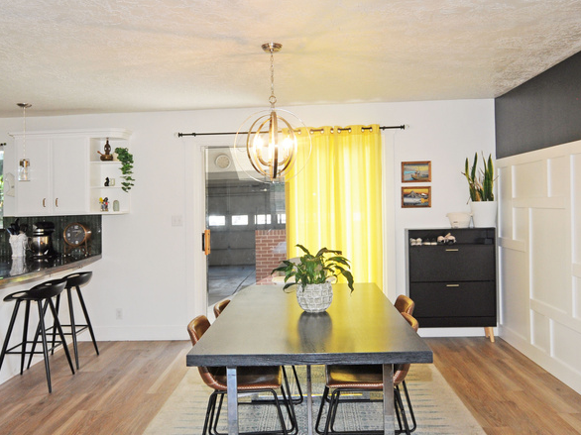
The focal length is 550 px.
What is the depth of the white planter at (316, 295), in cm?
320.3
